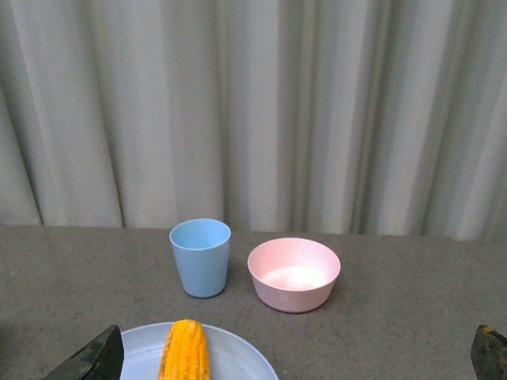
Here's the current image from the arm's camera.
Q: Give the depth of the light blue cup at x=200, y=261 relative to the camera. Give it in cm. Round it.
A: That's 52 cm.
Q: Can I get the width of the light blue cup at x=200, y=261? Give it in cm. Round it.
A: 7 cm or so.
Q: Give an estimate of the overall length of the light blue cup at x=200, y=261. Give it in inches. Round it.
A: Estimated 4 in.
